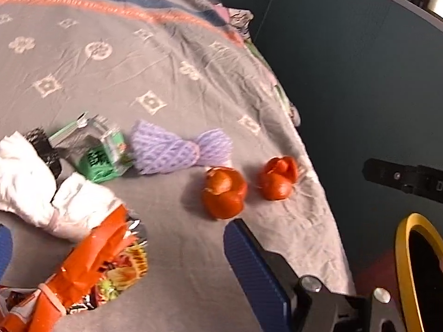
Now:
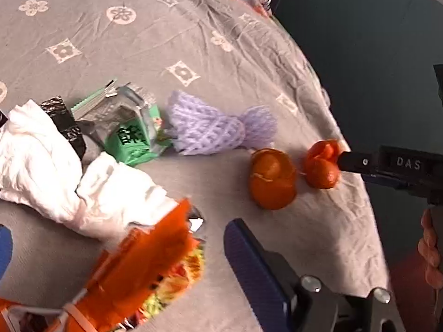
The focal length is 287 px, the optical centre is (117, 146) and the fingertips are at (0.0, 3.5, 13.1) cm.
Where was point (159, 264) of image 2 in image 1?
[104, 253]
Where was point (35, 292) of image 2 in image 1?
[19, 279]
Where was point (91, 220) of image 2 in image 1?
[62, 224]
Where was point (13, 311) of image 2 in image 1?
[1, 292]
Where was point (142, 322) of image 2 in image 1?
[101, 304]
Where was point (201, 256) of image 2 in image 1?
[142, 250]
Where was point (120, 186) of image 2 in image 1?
[86, 199]
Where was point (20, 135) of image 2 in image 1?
[8, 159]
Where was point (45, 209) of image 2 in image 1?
[27, 215]
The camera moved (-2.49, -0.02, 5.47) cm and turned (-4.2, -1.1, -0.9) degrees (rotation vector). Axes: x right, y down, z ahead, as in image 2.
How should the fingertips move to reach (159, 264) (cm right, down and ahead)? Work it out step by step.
Same point in image 1: (104, 253)
Lens distortion: small
With the camera's turn undone = (104, 253) rotated by (4.2, 1.1, 0.9) degrees = (108, 229)
Parallax in x = 108 - 159 = -51 px
Pixels from centre = 108 - 117 = -9 px
Depth = (focal length * move right - pixels from centre * move ahead) / parallax = (287 * (-2.49) - (-9) * 5.47) / (-51) = (-714.63 - (-49.23)) / (-51) = -665.4 / (-51) = 13.0 cm
Right of the camera ≈ 2.1 cm
Down from the camera ≈ 5.8 cm
From the fingertips = (right, down, depth) - fingertips = (2.1, 5.8, 13.0) - (0.0, 3.5, 13.1) = (2.1, 2.3, -0.1) cm
Between the fingers? no
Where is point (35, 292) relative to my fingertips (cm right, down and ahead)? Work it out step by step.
Same point in image 1: (19, 279)
Lens distortion: large, but it mostly cancels out here
With the camera's turn undone = (19, 279) rotated by (4.2, 1.1, 0.9) degrees = (26, 252)
Parallax in y = 252 - 292 = -40 px
Pixels from centre = 252 - 146 = 106 px
Depth = (focal length * move down - pixels from centre * move ahead) / parallax = (287 * (-0.02) - 106 * 5.47) / (-40) = (-5.74 - 579.82) / (-40) = -585.56 / (-40) = 14.6 cm
Right of the camera ≈ -4.8 cm
Down from the camera ≈ 8.4 cm
From the fingertips = (right, down, depth) - fingertips = (-4.8, 8.4, 14.6) - (0.0, 3.5, 13.1) = (-4.8, 4.9, 1.5) cm
Between the fingers? no
